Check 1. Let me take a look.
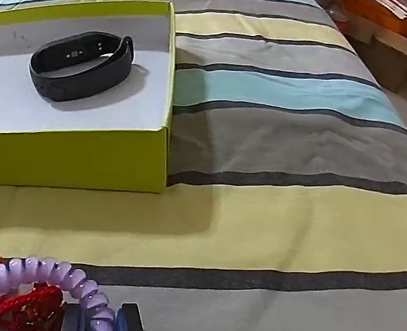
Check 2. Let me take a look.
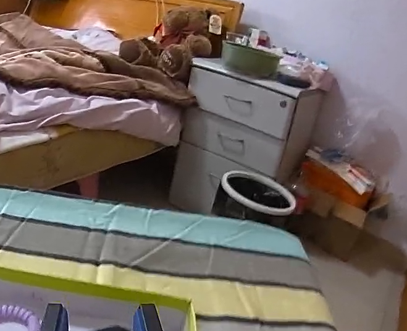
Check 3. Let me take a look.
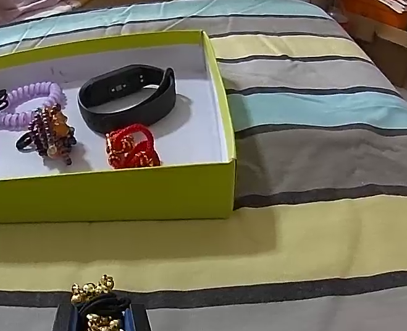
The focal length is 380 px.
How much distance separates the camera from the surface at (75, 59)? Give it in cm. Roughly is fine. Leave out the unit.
27
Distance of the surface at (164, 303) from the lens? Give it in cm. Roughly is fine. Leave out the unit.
14
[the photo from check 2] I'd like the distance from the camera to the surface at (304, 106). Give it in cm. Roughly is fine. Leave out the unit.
129
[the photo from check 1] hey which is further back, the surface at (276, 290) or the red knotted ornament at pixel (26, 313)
surface at (276, 290)
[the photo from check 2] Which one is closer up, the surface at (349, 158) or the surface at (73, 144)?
surface at (73, 144)
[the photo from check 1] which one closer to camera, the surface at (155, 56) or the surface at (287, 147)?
surface at (287, 147)
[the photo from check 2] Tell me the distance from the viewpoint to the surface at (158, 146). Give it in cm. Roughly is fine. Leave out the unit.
134
